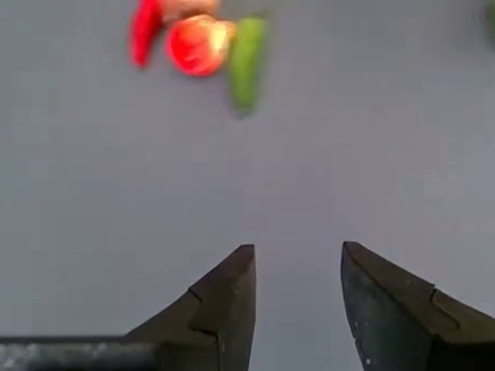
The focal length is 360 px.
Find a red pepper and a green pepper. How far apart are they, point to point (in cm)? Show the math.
Red pepper: pixel (146, 26), depth ≈ 19.0 cm
Green pepper: pixel (253, 27), depth ≈ 18.4 cm
Offset across the image ≈ 5.7 cm
Depth offset = 19.0 - 18.4 = 0.6 cm
Distance = sqrt(offset across the image^2 + depth offset^2) = sqrt(5.7^2 + 0.6^2) = 5.7 cm
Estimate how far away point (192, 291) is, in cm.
7.3
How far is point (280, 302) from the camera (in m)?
0.155
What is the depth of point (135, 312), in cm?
15.8
